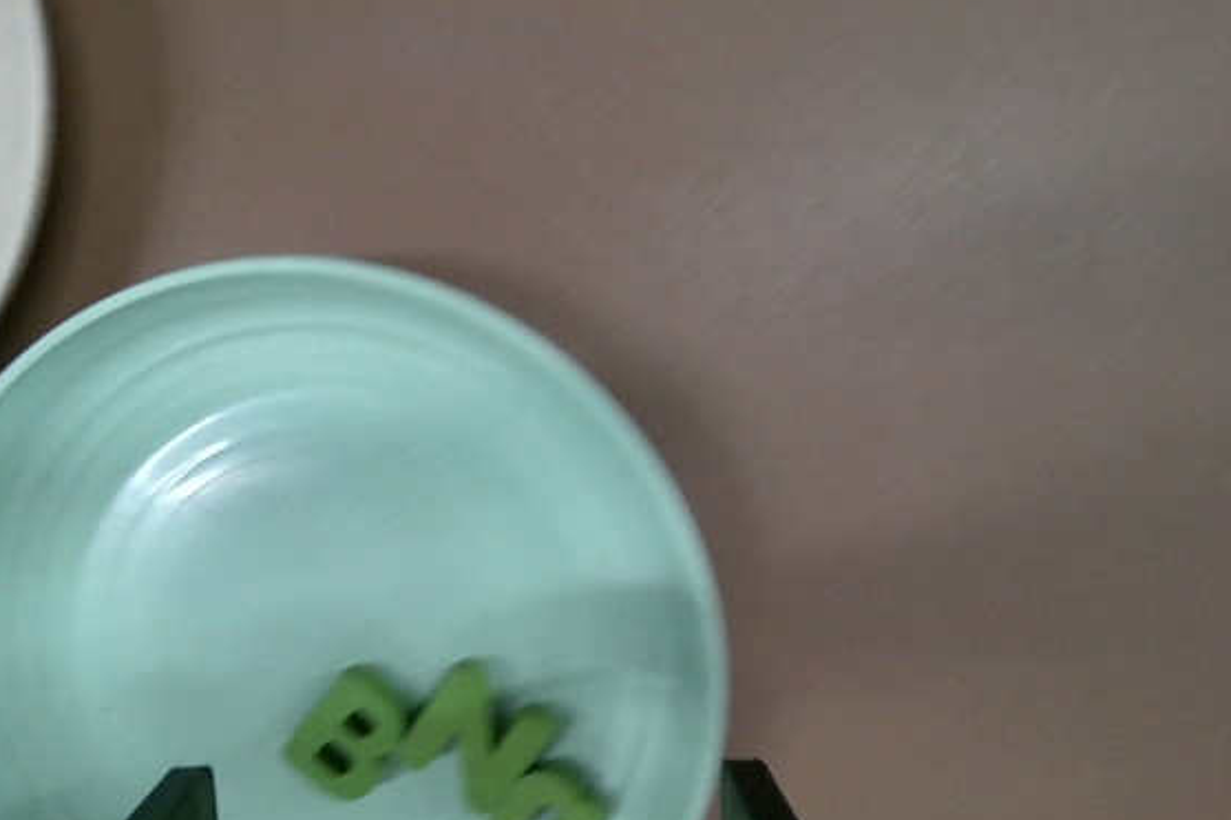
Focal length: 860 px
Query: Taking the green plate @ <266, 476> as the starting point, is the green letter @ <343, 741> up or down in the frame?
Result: down
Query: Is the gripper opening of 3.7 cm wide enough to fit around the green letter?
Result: yes
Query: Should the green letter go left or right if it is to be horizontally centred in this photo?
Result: right
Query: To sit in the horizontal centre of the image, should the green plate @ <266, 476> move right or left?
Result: right
